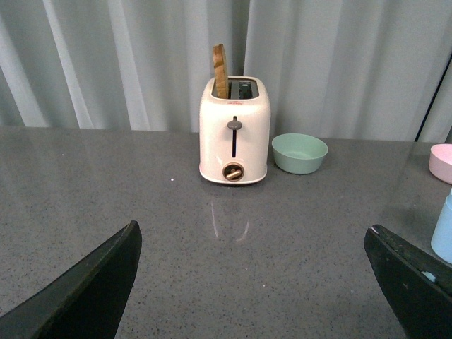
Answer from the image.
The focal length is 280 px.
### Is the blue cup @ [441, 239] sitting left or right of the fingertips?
right

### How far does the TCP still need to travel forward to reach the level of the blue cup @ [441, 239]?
~23 cm

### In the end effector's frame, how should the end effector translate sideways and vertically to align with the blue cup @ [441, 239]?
right 31 cm, down 22 cm

